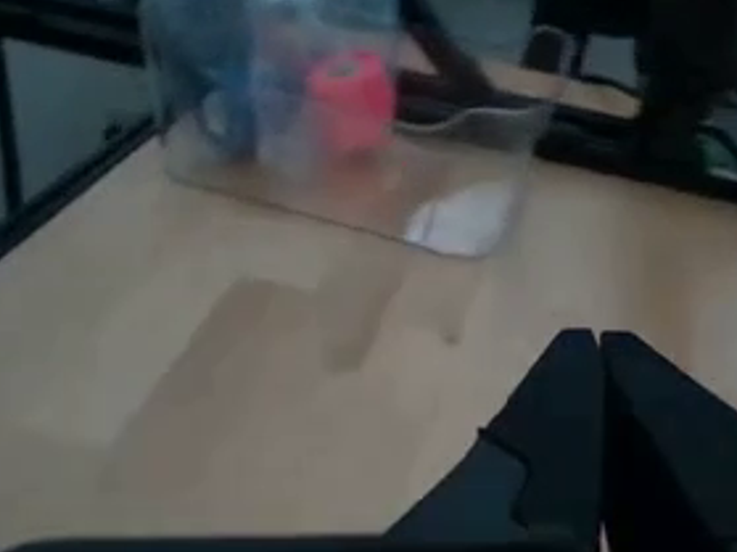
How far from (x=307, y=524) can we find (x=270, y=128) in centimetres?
30.3

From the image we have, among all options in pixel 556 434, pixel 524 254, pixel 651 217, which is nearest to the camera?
pixel 556 434

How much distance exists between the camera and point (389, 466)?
39.7 cm

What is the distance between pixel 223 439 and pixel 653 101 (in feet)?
1.348

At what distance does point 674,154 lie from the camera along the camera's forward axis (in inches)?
25.09

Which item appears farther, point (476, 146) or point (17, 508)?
point (476, 146)

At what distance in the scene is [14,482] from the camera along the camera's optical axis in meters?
0.378

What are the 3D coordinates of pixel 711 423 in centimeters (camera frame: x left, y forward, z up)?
(-3.1, 7.5, -1.4)

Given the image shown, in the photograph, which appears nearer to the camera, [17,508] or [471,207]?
[17,508]

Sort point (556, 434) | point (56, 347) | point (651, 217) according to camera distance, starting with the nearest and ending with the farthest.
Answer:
point (556, 434), point (56, 347), point (651, 217)

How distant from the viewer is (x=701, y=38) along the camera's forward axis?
355mm

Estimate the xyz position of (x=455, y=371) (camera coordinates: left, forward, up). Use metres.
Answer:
(-0.047, 0.451, -0.049)

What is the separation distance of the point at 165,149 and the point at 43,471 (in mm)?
271

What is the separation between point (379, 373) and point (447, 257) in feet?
0.382

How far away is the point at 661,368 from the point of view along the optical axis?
91mm

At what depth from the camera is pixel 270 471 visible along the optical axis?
390mm

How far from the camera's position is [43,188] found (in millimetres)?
550

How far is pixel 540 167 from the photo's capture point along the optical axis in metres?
0.641

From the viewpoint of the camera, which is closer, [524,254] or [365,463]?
[365,463]

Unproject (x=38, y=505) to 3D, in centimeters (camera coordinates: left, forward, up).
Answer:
(12.7, 36.9, -8.9)

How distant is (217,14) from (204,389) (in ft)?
0.864

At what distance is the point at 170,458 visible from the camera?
1.290 feet
